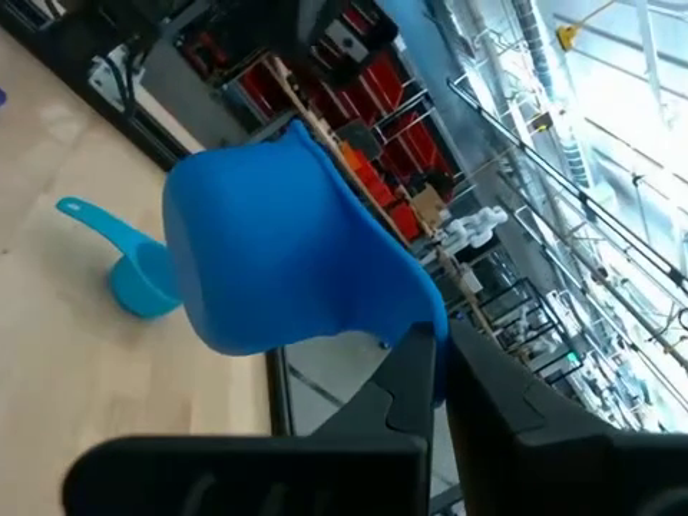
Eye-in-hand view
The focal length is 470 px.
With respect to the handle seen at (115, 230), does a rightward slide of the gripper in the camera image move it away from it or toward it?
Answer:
Away from it
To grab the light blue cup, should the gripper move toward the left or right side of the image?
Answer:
Left
